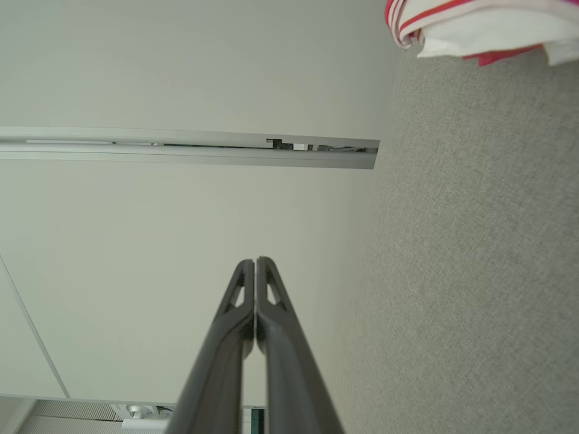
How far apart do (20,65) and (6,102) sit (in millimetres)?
90

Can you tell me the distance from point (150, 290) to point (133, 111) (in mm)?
470

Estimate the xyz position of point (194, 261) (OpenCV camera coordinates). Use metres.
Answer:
(-0.254, 0.116, 0.765)

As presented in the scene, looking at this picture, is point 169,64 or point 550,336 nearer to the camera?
point 550,336

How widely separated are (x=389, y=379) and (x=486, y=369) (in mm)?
138

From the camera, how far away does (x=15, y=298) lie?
2.471 feet

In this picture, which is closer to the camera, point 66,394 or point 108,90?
point 108,90

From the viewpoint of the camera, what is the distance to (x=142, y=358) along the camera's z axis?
87.9cm

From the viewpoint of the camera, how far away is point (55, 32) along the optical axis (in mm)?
544

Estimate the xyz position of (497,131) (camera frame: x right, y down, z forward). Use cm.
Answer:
(12.3, -5.1, 19.3)

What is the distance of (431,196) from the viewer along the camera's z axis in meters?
0.26

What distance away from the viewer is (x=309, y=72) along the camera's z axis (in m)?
0.62

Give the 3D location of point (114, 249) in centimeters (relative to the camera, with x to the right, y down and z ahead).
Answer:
(-46.0, 8.4, 73.1)

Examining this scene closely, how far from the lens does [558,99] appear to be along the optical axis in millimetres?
157

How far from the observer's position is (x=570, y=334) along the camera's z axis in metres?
0.14

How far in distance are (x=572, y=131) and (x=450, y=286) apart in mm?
114

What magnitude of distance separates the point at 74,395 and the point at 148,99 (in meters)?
1.05

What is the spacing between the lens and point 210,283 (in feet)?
2.60

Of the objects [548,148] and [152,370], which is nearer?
[548,148]

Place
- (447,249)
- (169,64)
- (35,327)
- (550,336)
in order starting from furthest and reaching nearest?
(35,327) > (169,64) > (447,249) > (550,336)

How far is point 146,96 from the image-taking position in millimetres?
606

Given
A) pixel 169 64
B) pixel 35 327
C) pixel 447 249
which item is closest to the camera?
pixel 447 249

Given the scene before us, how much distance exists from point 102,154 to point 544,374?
76.8 centimetres
